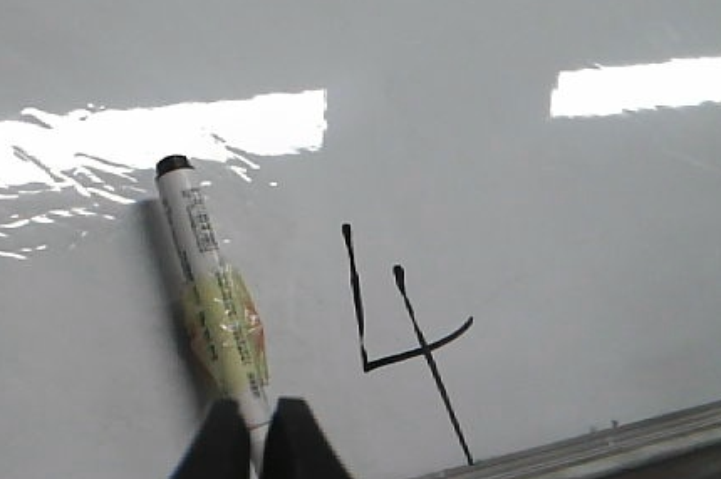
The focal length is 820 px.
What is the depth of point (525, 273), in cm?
38.3
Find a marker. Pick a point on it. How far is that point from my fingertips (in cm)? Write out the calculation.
Where the fingertips would meet: at (257, 459), depth ≈ 11.6 cm
Marker: at (223, 325), depth ≈ 29.4 cm
Forward = object depth - fingertip depth = 29.4 - 11.6 = 17.8 cm
Right of the fingertips ≈ -1.3 cm
Down from the fingertips ≈ 0.3 cm
Straight-line distance = √(forward² + right² + down²) = √(17.8² + (-1.3)² + 0.3²) = 17.8 cm
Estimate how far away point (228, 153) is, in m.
0.344
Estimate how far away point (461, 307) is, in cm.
36.4
